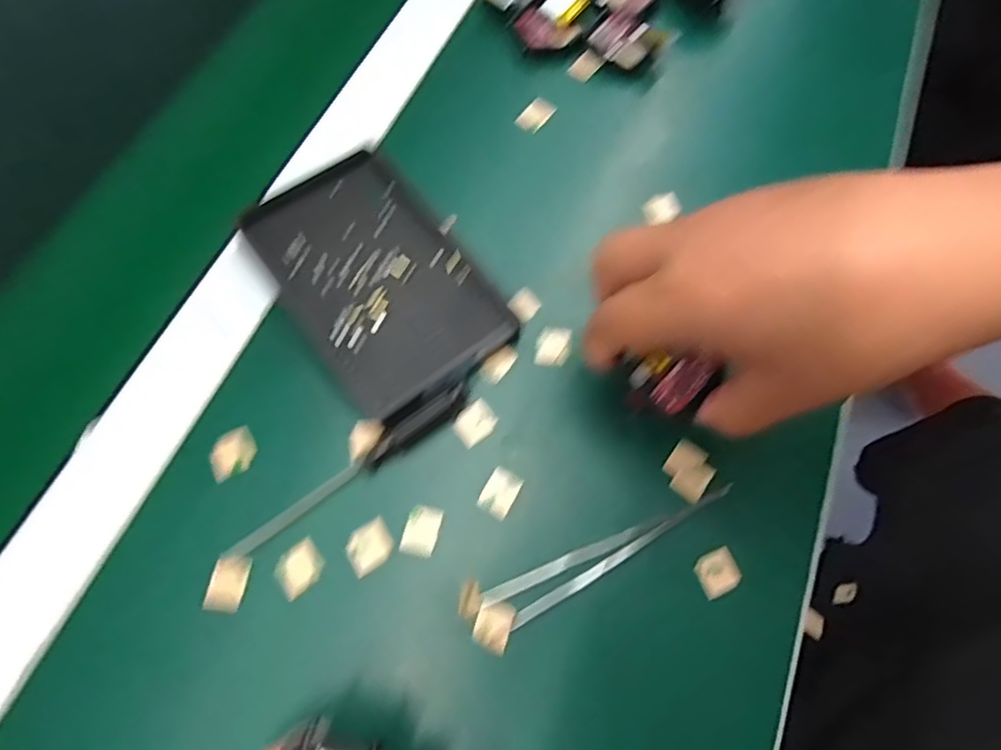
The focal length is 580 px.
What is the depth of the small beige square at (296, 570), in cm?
26.0
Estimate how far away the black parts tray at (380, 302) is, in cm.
30.4
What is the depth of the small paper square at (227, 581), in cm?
25.6
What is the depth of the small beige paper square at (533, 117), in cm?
36.8
